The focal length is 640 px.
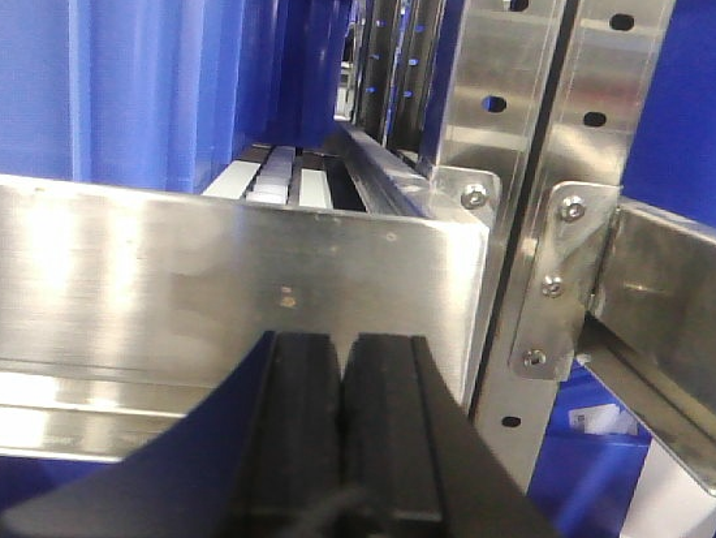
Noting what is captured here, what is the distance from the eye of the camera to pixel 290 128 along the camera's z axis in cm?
69.4

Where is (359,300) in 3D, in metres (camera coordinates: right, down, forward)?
(0.001, 0.010, 0.215)

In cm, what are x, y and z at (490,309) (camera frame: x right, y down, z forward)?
(7.7, 2.3, 38.2)

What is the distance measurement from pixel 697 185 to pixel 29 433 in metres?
0.43

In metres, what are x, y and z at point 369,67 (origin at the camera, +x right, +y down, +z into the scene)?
(0.014, -0.263, 0.826)

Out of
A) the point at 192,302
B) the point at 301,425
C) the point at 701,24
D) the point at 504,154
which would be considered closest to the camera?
the point at 301,425

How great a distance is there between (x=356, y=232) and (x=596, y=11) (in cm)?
17.6

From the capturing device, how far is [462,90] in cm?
32.3

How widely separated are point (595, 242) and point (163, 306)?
248 mm

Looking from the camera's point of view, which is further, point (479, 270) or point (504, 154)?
point (504, 154)

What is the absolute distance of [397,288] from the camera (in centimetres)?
21.8

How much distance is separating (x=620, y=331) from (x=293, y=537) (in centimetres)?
30.9

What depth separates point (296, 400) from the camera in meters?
0.09

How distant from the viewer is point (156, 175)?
0.768ft

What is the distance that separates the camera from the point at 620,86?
0.32m

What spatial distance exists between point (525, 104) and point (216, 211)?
0.583 ft

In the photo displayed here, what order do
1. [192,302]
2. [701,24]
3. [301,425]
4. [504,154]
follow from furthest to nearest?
[701,24], [504,154], [192,302], [301,425]

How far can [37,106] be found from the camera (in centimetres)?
22.0

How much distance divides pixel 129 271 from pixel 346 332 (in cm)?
7.5

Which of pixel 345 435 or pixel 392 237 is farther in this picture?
pixel 392 237

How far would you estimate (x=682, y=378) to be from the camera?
0.909 feet

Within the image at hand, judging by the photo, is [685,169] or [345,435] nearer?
[345,435]

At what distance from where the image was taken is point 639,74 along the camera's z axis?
0.31 metres
